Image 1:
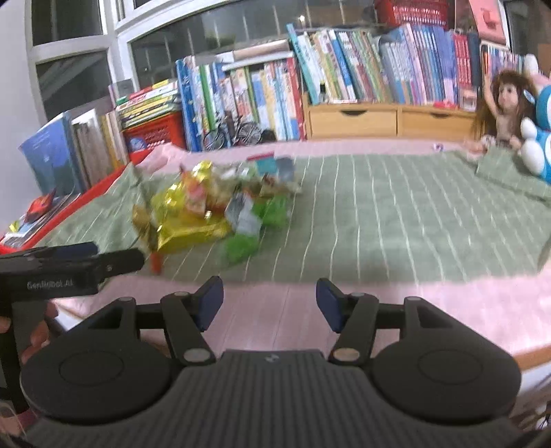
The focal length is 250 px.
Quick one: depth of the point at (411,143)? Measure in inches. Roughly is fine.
21
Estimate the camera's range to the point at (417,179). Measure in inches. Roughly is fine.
15
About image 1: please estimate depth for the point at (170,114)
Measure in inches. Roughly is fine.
26
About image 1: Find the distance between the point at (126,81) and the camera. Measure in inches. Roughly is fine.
33
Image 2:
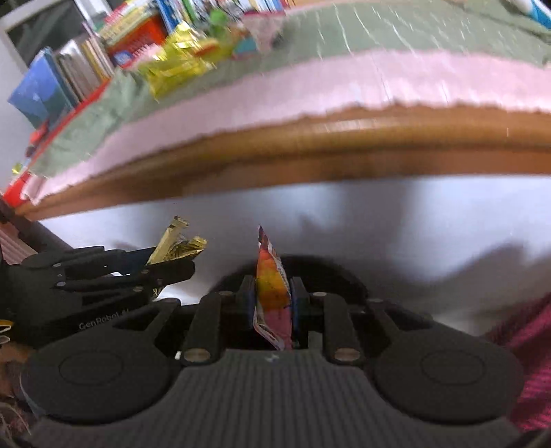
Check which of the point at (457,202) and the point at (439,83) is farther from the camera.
point at (457,202)
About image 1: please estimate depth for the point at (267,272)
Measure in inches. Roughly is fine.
11
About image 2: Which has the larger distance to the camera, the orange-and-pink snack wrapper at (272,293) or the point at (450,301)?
point at (450,301)
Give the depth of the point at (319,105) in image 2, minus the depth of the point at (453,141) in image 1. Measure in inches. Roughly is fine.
-15
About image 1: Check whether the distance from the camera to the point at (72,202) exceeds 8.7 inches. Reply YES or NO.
YES
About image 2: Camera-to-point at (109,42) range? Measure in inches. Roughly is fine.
22
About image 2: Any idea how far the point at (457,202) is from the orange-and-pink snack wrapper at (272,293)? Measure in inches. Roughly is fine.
9
